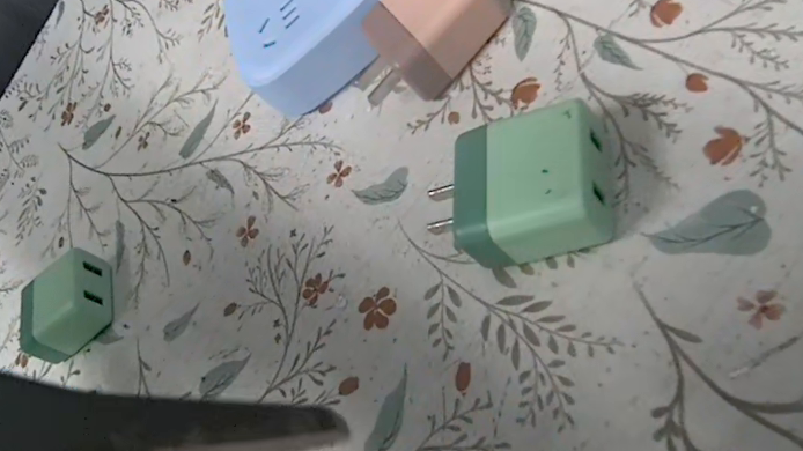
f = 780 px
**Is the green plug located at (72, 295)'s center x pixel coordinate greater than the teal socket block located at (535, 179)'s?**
no

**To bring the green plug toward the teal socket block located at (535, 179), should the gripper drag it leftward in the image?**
no

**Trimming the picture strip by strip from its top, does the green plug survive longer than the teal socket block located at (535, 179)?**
yes

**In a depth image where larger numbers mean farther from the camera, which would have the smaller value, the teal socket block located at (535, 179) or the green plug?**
the teal socket block

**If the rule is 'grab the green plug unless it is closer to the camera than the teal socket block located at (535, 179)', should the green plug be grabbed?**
yes

